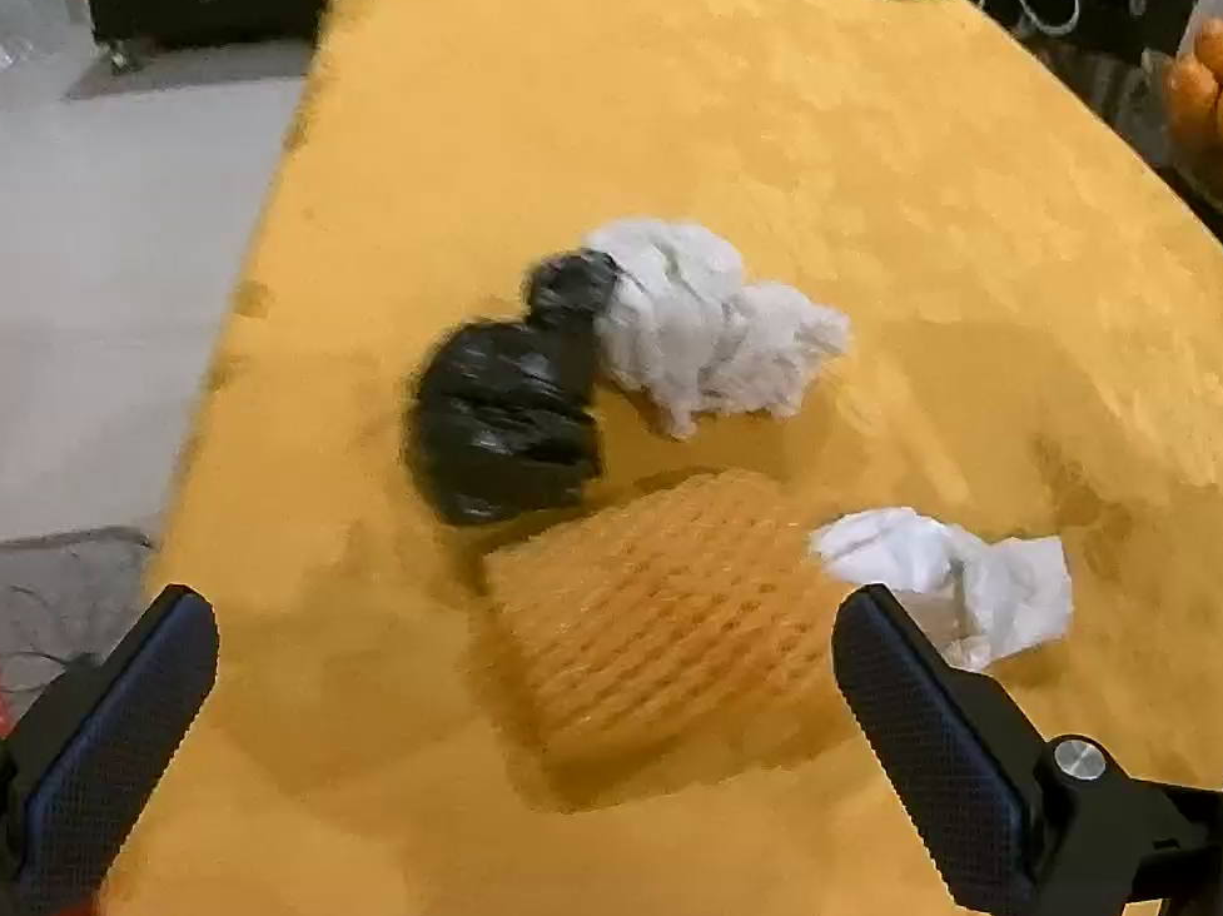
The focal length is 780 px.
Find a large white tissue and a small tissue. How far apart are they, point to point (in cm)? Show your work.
Large white tissue: at (710, 329), depth ≈ 20.7 cm
Small tissue: at (960, 580), depth ≈ 16.2 cm
Gap across the image ≈ 8.3 cm
Depth gap = 20.7 − 16.2 = 4.5 cm
Straight-line distance = √(gap across the image² + depth gap²) = √(8.3² + 4.5²) = 9.4 cm
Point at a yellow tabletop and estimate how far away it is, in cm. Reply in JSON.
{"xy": [835, 154], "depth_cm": 35.3}
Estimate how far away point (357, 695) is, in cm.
16.6
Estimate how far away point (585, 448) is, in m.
0.197
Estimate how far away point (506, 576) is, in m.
0.174
